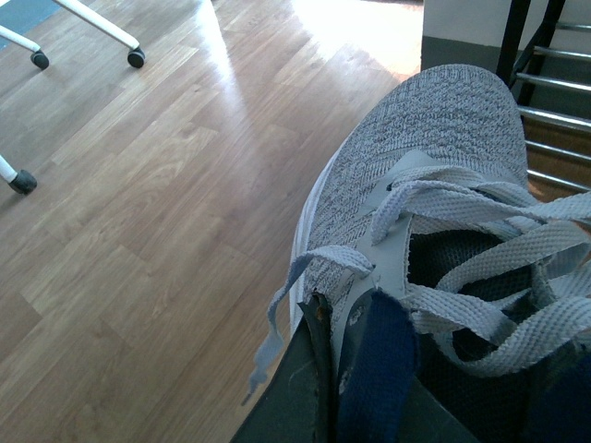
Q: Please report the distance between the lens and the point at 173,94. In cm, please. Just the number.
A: 106.7
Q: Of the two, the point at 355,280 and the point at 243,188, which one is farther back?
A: point at 243,188
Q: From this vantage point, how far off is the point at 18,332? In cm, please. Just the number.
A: 69.8
